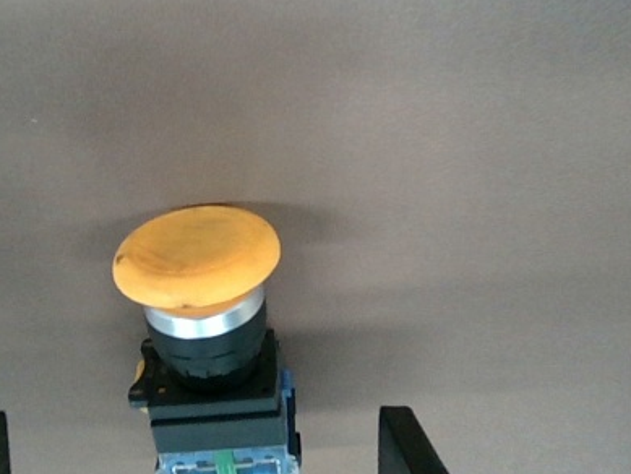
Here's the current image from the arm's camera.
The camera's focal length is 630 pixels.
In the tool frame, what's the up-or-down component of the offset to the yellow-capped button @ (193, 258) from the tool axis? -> 48 millimetres up in the wrist view.
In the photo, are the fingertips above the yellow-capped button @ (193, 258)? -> No.
